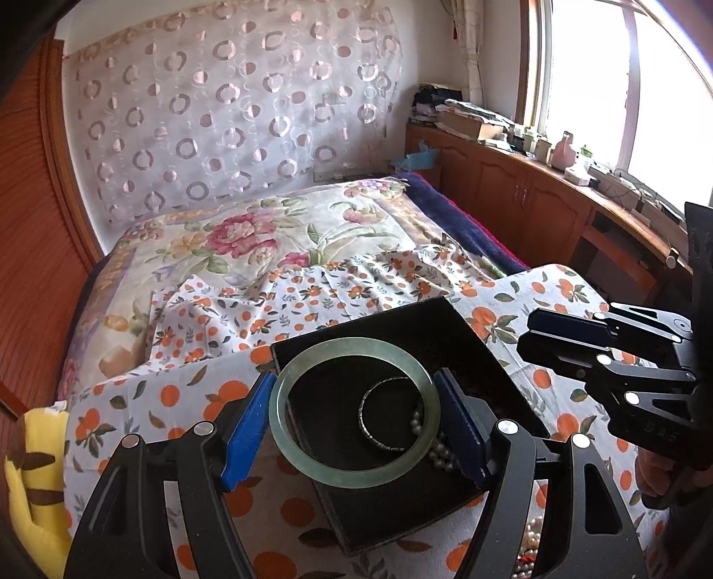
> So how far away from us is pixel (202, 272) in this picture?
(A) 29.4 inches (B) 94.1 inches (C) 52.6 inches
A
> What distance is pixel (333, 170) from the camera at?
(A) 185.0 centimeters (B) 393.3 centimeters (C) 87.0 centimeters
A
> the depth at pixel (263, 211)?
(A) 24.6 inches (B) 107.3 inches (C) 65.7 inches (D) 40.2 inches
D
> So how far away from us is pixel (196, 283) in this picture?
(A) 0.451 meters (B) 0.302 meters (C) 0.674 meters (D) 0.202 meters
C
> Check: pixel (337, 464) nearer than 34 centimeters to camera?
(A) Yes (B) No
A
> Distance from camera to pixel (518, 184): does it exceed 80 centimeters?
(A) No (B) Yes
B
